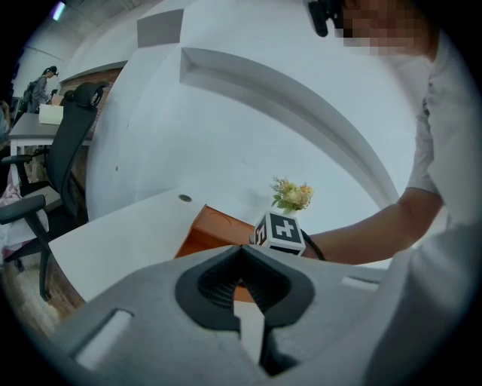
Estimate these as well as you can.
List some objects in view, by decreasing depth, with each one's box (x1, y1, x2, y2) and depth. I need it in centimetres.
- yellow flower bouquet: [270, 176, 314, 210]; 44.8 cm
- brown wooden box: [175, 206, 255, 302]; 31.0 cm
- white box: [255, 210, 306, 256]; 16.7 cm

